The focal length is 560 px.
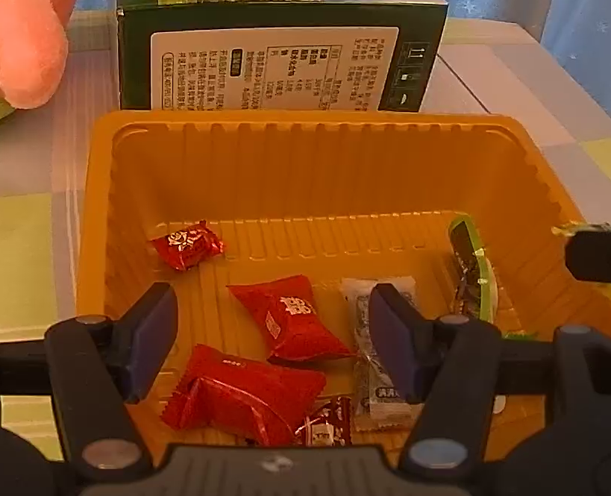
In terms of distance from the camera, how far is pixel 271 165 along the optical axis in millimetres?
320

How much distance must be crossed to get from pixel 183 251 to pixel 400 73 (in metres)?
0.177

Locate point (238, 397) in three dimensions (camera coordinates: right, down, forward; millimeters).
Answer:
(-27, 63, 228)

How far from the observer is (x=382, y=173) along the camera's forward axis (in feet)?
1.120

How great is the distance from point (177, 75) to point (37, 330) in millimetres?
159

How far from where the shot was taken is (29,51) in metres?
0.284

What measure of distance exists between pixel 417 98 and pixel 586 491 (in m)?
0.339

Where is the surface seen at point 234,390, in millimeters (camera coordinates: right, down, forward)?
(-29, 61, 230)

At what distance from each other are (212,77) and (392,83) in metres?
0.119

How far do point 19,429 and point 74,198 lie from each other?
154 mm

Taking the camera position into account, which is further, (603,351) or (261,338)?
(261,338)

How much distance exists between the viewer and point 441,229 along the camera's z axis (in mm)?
364

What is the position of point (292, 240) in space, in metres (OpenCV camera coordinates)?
(-0.008, -0.004, 0.337)

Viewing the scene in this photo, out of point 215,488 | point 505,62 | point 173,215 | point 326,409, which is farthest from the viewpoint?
point 505,62

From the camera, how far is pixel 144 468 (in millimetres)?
62

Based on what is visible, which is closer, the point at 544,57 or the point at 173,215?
the point at 173,215

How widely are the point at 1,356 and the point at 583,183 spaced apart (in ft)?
1.476

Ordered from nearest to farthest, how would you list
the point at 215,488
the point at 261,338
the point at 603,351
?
1. the point at 215,488
2. the point at 603,351
3. the point at 261,338

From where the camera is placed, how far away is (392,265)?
1.108 feet

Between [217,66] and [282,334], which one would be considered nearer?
[282,334]

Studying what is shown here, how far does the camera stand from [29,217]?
1.017 feet

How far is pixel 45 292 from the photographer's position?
0.928 ft

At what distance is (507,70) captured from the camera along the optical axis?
528 mm
